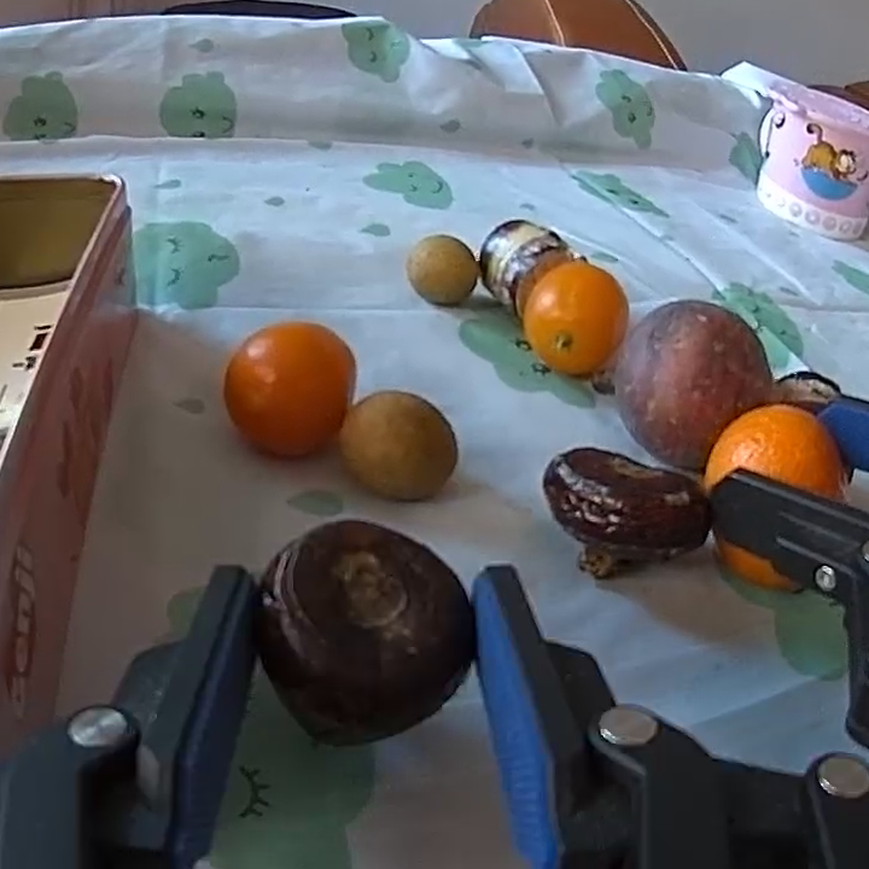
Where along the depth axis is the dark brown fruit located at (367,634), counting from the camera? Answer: About 10.9 centimetres from the camera.
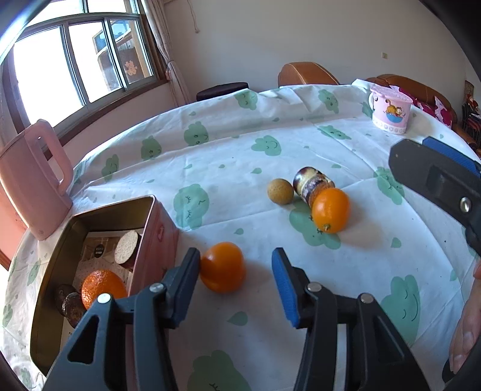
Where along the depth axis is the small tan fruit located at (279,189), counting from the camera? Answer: About 17.2 centimetres from the camera.
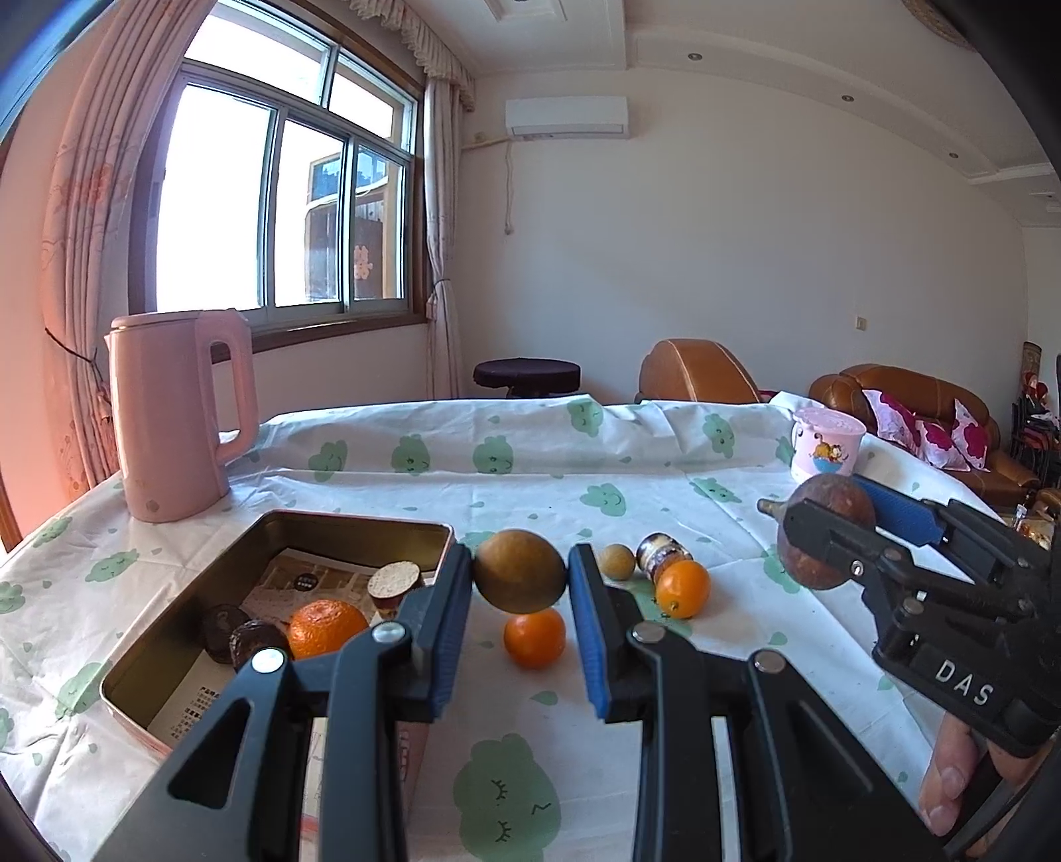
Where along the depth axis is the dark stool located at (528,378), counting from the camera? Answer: About 210.2 centimetres from the camera.
